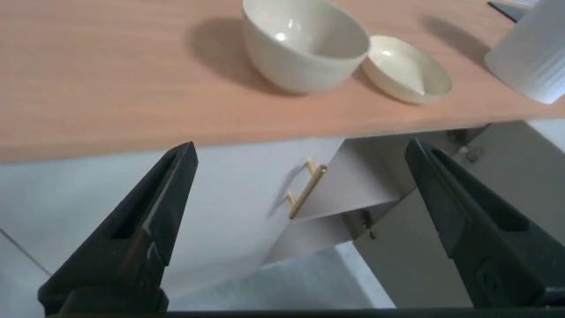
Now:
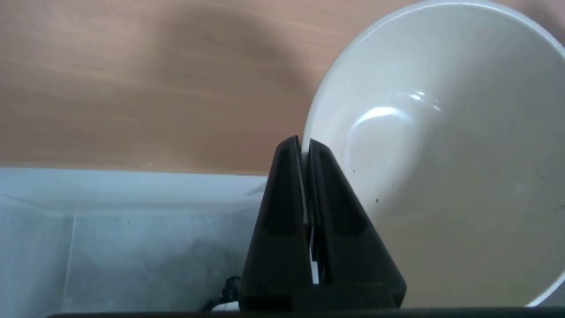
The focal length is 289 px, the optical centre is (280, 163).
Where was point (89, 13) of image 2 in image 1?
[143, 54]
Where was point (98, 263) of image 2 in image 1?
out of view
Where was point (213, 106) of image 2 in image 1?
[241, 92]
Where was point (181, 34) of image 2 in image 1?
[204, 58]
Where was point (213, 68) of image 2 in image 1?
[232, 73]
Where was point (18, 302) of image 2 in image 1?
out of view
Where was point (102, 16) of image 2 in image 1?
[151, 54]
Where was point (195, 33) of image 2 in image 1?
[213, 56]
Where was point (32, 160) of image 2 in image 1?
[131, 131]
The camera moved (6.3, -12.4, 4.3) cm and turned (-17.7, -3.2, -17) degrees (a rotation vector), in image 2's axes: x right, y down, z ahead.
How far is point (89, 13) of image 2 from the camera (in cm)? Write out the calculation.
Same point in image 1: (143, 54)
Lens distortion: small
Without the rotation = (143, 54) rotated by (17.7, 3.2, 17) degrees = (195, -104)
Disparity in y = -104 − 13 = -117 px
Pixels from centre = -104 − 163 = -267 px
Depth = (focal length × move down − pixels from centre × move ahead) / disparity = (289 × (-12.4) − (-267) × 4.3) / (-117) = (-3583.6 − (-1148.1)) / (-117) = -2435.5 / (-117) = 20.8 cm
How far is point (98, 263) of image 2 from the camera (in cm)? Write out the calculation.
Same point in image 1: out of view, so can't triangulate
Estimated depth ≈ 79.2 cm
